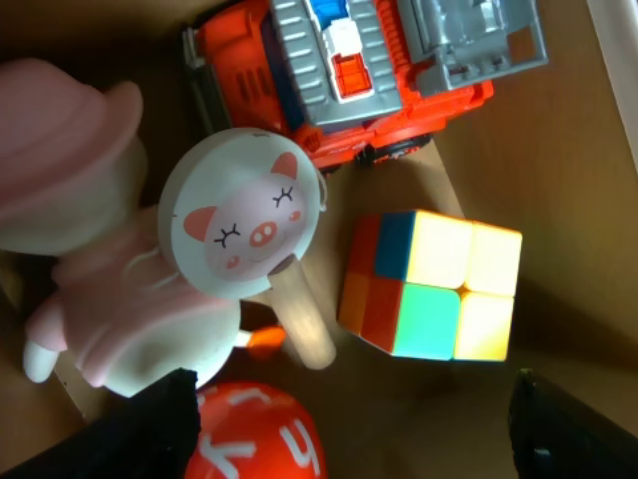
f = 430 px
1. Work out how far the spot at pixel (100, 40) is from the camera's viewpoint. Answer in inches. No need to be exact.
5
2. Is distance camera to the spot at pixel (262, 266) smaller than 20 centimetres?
yes
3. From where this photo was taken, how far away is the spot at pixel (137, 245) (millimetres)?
129
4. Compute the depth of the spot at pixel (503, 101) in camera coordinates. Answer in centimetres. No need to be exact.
16
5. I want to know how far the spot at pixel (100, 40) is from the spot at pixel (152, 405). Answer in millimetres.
113
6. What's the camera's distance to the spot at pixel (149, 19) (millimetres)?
135
